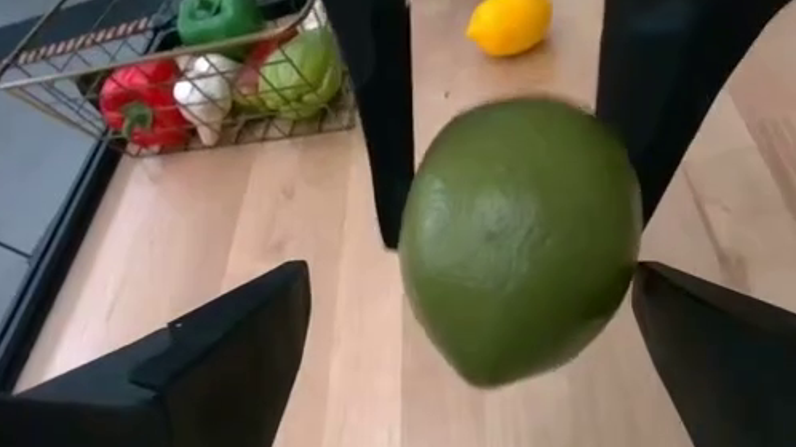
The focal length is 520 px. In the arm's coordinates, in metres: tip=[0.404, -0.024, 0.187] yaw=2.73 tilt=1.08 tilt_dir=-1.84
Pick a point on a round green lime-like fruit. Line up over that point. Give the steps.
Round green lime-like fruit: pixel (523, 213)
Spot straight below the gripper: (477, 293)
Offset right in the picture ~ 0.013 m
Offset up in the picture ~ -0.004 m
Picture right, in the arm's axes = (cos(yaw), sin(yaw)) = (cos(2.73), sin(2.73)) = (-0.916, 0.400)
Picture up, in the arm's axes = (-sin(yaw), cos(yaw)) = (-0.400, -0.916)
Move = offset right * picture right + offset up * picture up = 0.013 * (-0.916, 0.400) + (-0.004) * (-0.400, -0.916) = (-0.010, 0.009) m
Target = tip + move = (0.404, -0.024) + (-0.010, 0.009) = (0.394, -0.015) m
Distance to move = sqrt((-0.010)**2 + 0.009**2) = 0.013 m
Lined up before the move (within 0.02 m)? 0.013 < 0.02, so yes
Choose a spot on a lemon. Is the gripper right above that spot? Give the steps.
Lemon: pixel (509, 23)
Spot straight below the gripper: (477, 293)
Offset right in the picture ~ 0.018 m
Offset up in the picture ~ 0.326 m
Picture right, in the arm's axes = (cos(yaw), sin(yaw)) = (cos(2.73), sin(2.73)) = (-0.916, 0.400)
Picture up, in the arm's axes = (-sin(yaw), cos(yaw)) = (-0.400, -0.916)
Move = offset right * picture right + offset up * picture up = 0.018 * (-0.916, 0.400) + 0.326 * (-0.400, -0.916) = (-0.147, -0.291) m
Target = tip + move = (0.404, -0.024) + (-0.147, -0.291) = (0.257, -0.315) m
Distance to move = sqrt((-0.147)**2 + (-0.291)**2) = 0.326 m
Lined up (within 0.02 m)? 0.326 >= 0.02, so no
